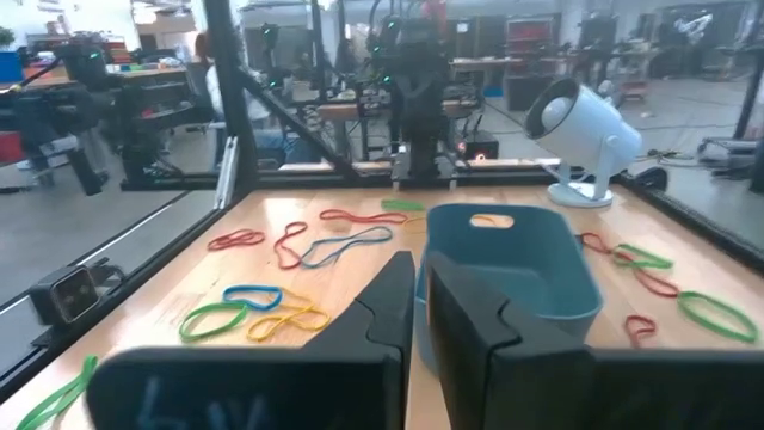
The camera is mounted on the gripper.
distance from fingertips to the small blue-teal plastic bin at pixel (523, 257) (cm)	36.5
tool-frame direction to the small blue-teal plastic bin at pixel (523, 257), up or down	down
